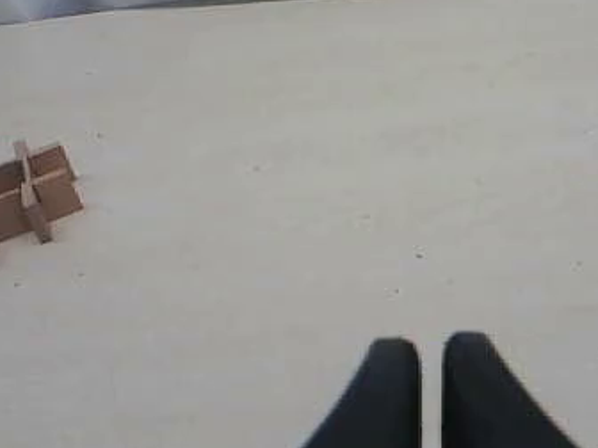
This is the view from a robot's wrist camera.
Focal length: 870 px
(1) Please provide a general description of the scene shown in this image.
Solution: The image shows a pale, mostly bare surface marked with a few small dark specks. A brown object made of crossing pieces lies near the left edge, partly cut off by the frame. Two dark gripper fingers extend into view from the bottom edge.
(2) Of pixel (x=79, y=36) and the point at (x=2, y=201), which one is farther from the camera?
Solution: pixel (x=79, y=36)
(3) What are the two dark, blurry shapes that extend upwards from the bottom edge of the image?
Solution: They appear to be the fingers of the gripper.
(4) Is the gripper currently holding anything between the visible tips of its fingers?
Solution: No, there is nothing between the visible fingertips.
